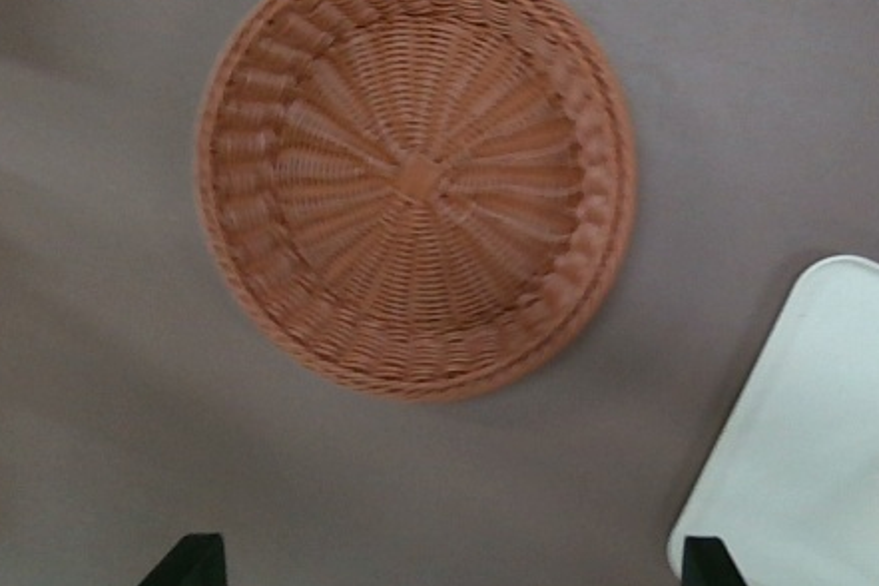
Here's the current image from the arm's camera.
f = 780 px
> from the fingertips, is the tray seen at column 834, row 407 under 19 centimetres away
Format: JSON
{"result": false}
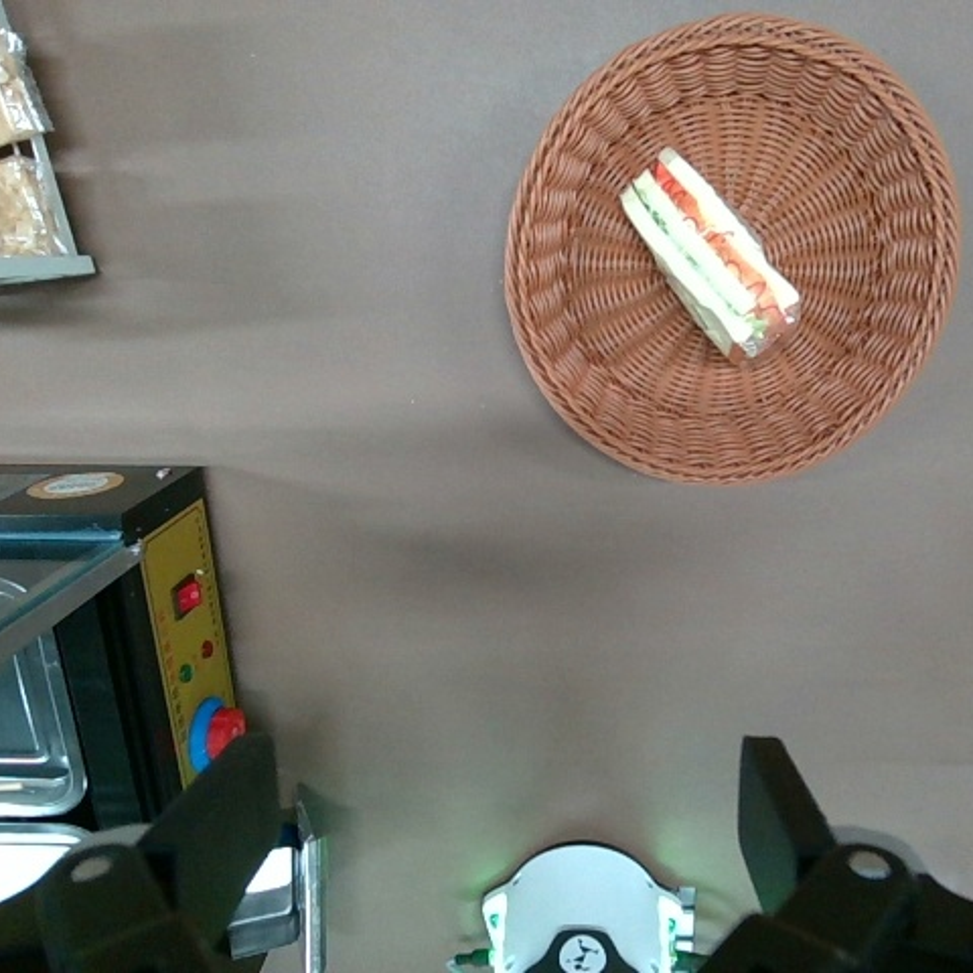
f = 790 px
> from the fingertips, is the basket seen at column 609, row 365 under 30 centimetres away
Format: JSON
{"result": false}
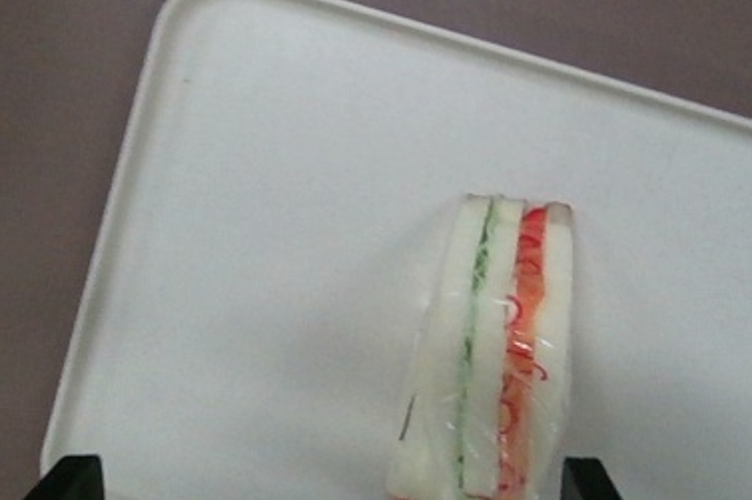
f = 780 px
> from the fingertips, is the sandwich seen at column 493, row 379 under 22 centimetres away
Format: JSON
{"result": true}
